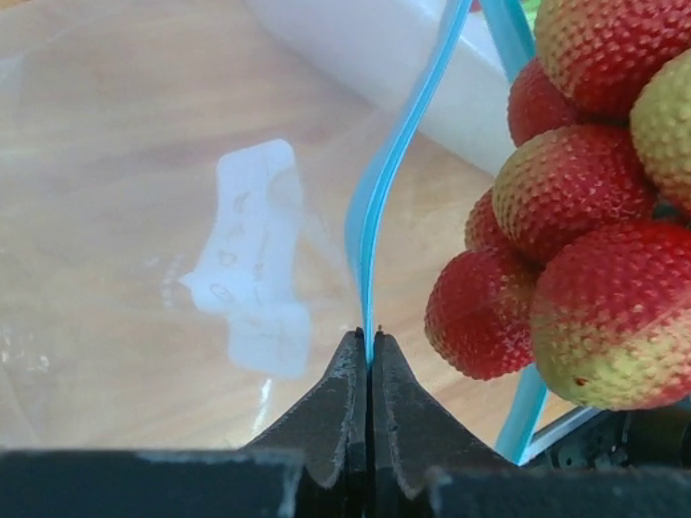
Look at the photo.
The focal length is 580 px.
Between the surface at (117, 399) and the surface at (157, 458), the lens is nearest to the surface at (157, 458).
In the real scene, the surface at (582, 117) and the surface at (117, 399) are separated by 28.0 cm, point to point.
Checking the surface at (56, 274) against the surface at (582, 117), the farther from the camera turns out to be the surface at (56, 274).
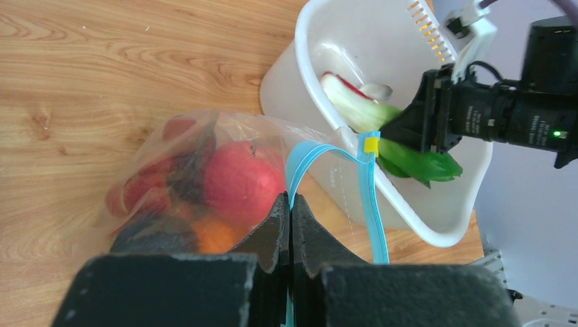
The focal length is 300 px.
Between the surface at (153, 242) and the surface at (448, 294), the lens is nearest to the surface at (448, 294).
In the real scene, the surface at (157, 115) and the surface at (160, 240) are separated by 16.6 cm, point to point.
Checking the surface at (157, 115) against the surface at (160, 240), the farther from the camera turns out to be the surface at (157, 115).
